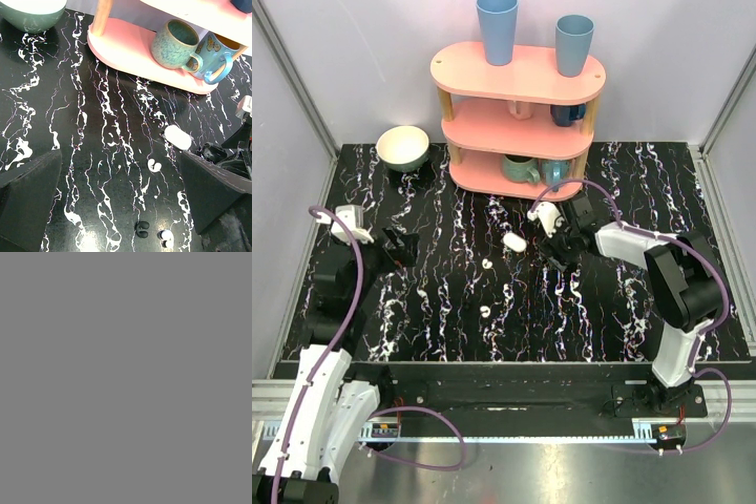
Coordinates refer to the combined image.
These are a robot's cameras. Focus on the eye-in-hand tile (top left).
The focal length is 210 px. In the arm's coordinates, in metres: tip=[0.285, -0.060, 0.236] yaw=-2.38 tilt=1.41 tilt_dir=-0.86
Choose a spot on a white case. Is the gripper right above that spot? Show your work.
White case: pixel (178, 137)
Where the gripper would land: (73, 205)
Error right in the picture ≈ 0.209 m
Error up in the picture ≈ 0.156 m
Picture right, in the arm's axes = (cos(yaw), sin(yaw)) = (cos(-2.38), sin(-2.38)) = (-0.724, -0.690)
Picture up, in the arm's axes = (-sin(yaw), cos(yaw)) = (0.690, -0.724)
Move = error right × picture right + error up × picture up = 0.209 × (-0.724, -0.690) + 0.156 × (0.690, -0.724) = (-0.044, -0.257) m
Target = tip + move = (0.285, -0.060) + (-0.044, -0.257) = (0.241, -0.317) m
Length of the move = √((-0.044)² + (-0.257)²) = 0.261 m
Lined up (within 0.02 m)? 0.261 ≥ 0.02, so no
